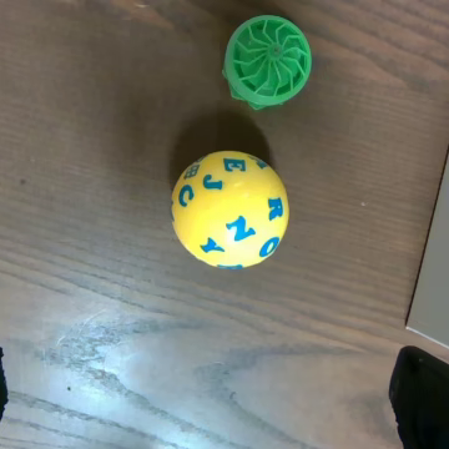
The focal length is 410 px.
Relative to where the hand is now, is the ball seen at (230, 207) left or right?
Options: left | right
right
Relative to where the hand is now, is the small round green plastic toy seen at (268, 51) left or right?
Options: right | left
right
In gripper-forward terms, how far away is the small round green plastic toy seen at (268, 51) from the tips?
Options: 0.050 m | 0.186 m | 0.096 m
0.186 m
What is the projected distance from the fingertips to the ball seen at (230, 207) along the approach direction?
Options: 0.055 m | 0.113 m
0.113 m
